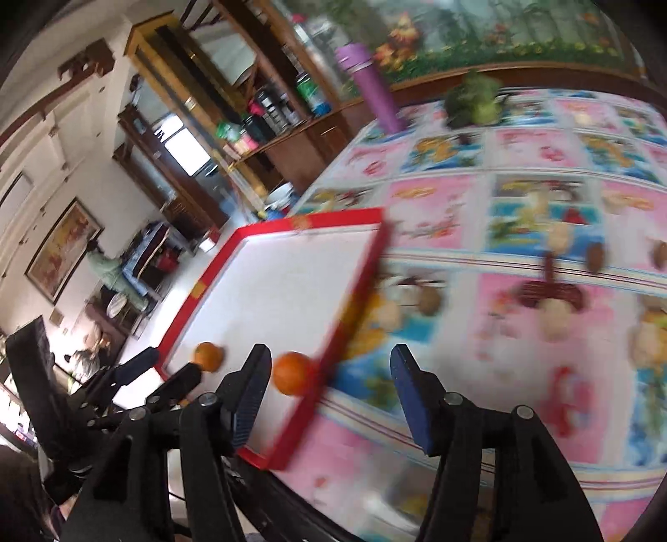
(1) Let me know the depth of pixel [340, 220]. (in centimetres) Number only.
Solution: 29.7
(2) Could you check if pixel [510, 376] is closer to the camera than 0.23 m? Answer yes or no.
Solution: yes
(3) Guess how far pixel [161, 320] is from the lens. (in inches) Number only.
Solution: 102.8
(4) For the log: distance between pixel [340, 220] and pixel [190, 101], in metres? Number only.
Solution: 2.143
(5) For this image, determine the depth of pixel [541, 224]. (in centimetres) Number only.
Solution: 17.0
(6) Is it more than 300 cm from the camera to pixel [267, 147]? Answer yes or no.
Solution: no
